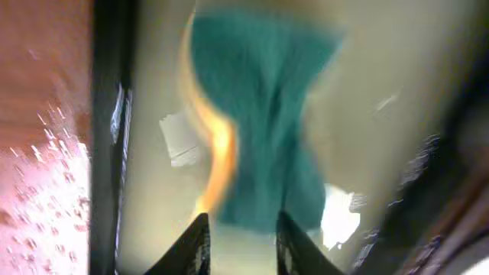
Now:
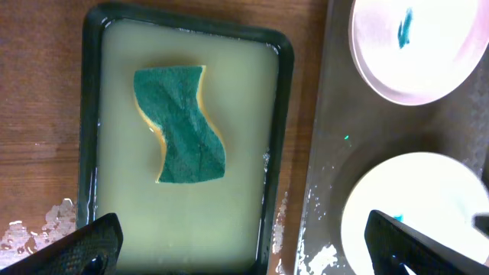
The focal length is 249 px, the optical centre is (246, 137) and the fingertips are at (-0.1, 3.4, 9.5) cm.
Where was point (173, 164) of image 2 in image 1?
[243, 204]
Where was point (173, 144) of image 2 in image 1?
[249, 173]
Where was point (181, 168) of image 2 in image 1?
[254, 211]
